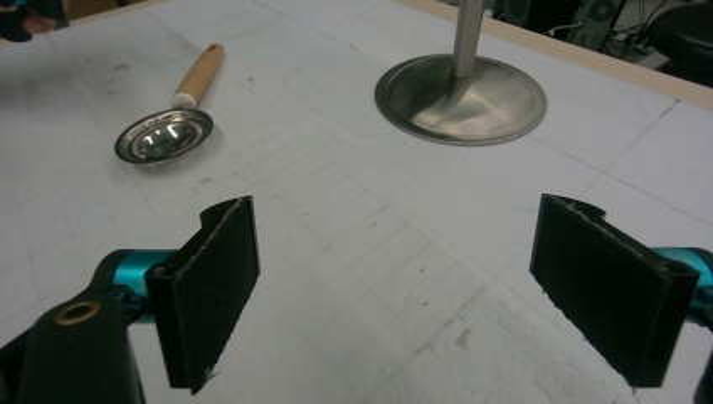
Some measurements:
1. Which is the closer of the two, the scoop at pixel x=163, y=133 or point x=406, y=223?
Point x=406, y=223 is the nearer one.
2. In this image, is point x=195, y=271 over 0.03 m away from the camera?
Yes.
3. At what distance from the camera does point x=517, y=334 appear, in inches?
I'd estimate 6.9 in.
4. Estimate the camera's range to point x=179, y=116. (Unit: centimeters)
30.0 cm, roughly.
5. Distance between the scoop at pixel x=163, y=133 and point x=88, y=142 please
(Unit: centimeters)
Looks like 7.1 cm.
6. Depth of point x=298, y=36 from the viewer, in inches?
16.8 in.
